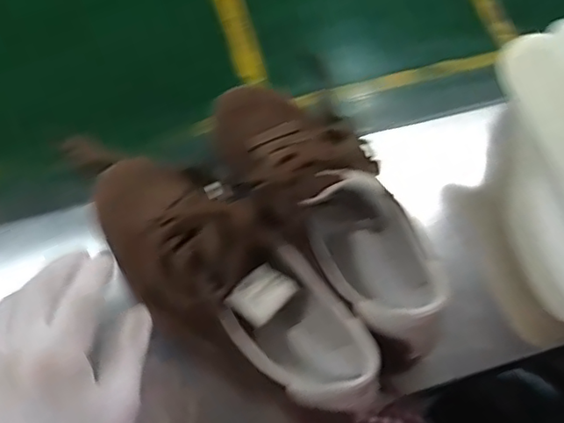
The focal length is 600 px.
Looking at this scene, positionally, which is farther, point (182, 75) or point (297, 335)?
point (182, 75)

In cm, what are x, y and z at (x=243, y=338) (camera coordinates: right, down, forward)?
(-2.6, 8.4, 39.4)

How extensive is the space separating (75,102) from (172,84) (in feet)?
0.475

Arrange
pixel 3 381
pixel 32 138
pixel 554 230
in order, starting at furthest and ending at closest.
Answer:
1. pixel 32 138
2. pixel 554 230
3. pixel 3 381

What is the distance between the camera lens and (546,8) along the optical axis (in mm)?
995

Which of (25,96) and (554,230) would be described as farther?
(25,96)

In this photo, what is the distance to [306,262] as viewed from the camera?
0.424m

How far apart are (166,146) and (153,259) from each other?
424mm

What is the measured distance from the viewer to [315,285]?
0.426 metres

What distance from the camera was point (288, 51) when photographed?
726 millimetres

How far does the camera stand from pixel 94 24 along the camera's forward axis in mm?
797

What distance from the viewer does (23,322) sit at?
0.977ft

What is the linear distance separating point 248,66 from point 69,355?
0.423 meters

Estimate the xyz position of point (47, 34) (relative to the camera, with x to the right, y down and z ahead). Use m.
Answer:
(-0.317, -0.239, 0.802)

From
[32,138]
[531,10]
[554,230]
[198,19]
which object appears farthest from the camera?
[531,10]

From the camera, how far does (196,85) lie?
2.564ft

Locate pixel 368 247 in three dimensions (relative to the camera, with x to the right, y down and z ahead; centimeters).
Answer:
(7.3, 3.1, 50.1)

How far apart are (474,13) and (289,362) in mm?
472

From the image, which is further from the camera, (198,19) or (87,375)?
(198,19)

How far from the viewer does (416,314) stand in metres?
0.405

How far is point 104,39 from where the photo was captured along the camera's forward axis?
0.800 metres

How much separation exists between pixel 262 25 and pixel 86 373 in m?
0.538

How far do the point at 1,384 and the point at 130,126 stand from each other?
0.587 meters
